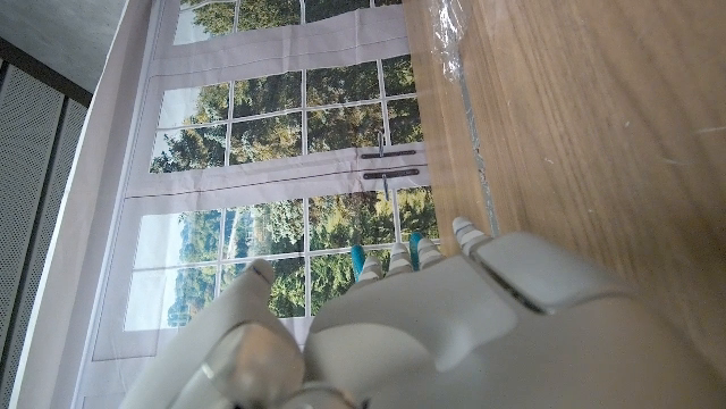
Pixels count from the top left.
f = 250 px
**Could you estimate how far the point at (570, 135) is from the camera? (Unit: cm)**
15.0

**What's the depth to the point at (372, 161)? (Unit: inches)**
22.8

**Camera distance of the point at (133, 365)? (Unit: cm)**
50.9

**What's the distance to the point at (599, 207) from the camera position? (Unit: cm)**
13.5

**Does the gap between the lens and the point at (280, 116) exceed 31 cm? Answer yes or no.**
Yes.

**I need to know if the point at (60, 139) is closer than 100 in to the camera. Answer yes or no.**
Yes.

